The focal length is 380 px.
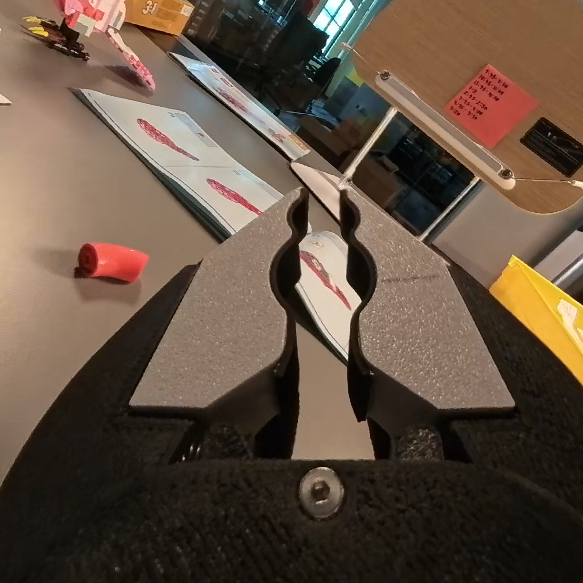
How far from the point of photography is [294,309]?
0.272m

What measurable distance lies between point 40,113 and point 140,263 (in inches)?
5.88

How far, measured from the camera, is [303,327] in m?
0.265

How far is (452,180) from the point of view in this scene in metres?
4.089

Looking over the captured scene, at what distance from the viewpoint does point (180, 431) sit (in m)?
0.068

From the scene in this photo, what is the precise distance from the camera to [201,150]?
1.179 feet

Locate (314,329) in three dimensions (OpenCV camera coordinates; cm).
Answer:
(1.8, 2.3, 27.1)

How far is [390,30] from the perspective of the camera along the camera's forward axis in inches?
17.50

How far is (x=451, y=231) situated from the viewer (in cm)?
387.9

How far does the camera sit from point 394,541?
0.051 meters

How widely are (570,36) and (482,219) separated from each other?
3766 millimetres

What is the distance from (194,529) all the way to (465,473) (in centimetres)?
3.5

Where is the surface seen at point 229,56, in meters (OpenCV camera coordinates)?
(-0.668, -2.567, 3.859)

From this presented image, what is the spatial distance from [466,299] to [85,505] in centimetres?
7.6

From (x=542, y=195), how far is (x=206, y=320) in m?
0.456

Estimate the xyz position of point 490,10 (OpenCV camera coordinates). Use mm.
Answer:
(250, -351, 406)

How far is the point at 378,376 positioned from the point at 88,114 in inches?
12.19

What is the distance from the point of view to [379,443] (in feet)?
0.749
